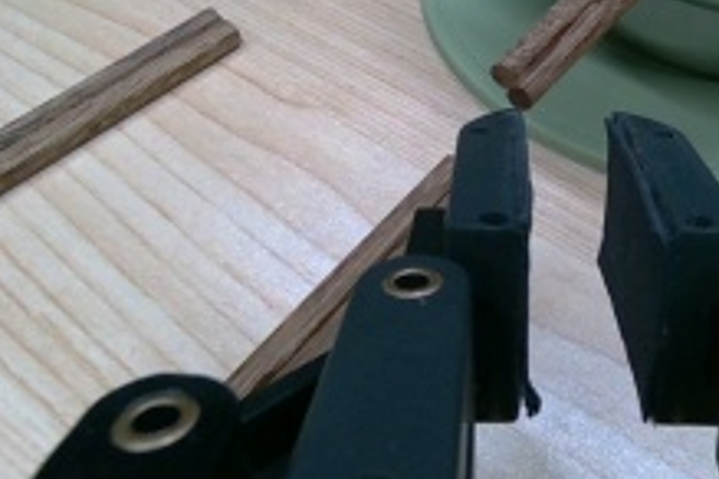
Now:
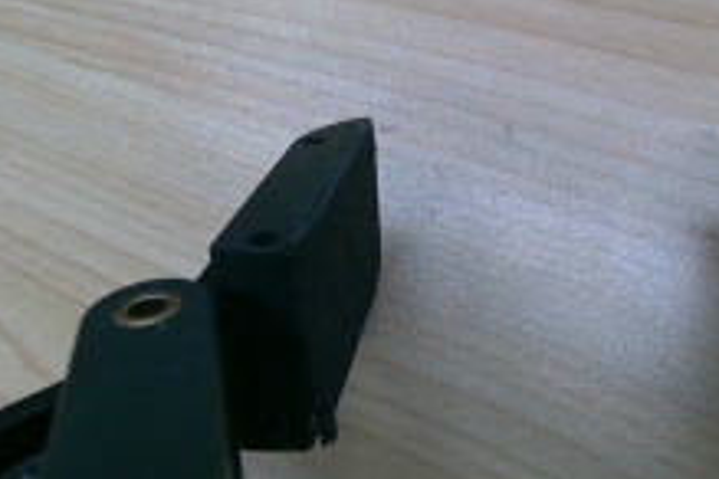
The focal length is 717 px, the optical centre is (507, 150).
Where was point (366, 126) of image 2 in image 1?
on the gripper
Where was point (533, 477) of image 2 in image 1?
out of view
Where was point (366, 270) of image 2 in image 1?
on the gripper
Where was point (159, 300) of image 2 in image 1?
on the gripper
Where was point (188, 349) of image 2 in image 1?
on the gripper
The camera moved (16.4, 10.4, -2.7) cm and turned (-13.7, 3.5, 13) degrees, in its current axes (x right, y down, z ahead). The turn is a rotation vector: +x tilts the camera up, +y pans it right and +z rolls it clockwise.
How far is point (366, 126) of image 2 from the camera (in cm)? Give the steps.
Match in image 1: it moves with the camera, so can't triangulate
Estimated depth: about 9.0 cm
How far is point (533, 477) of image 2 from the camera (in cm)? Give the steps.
Match in image 1: out of view, so can't triangulate
Estimated depth: about 9.2 cm
